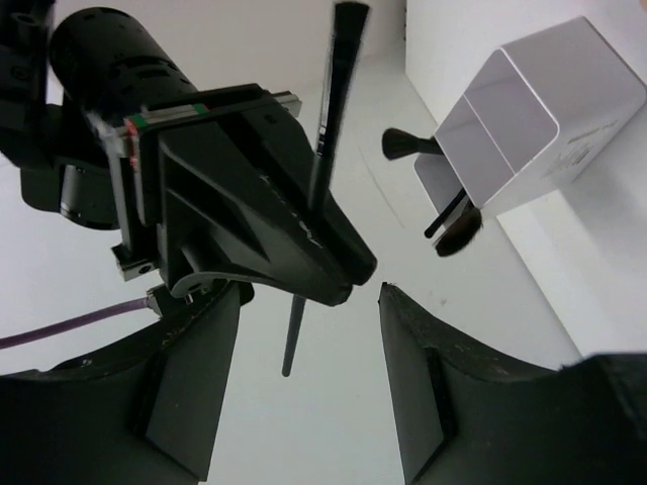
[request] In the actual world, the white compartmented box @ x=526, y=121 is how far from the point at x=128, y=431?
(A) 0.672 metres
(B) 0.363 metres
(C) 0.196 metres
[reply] (B) 0.363 metres
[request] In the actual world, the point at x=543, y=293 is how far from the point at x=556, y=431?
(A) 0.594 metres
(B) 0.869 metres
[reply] (A) 0.594 metres
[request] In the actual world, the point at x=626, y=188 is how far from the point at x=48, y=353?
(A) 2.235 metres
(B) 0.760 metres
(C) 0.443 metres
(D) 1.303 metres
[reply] (B) 0.760 metres
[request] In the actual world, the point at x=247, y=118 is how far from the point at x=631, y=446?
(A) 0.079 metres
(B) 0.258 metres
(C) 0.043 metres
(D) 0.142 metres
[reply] (D) 0.142 metres
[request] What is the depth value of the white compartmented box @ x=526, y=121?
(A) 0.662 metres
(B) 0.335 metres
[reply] (B) 0.335 metres
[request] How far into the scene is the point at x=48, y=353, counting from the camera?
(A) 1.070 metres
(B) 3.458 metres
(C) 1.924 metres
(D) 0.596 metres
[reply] (D) 0.596 metres
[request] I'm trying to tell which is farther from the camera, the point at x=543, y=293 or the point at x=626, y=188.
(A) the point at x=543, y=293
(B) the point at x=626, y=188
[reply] (A) the point at x=543, y=293
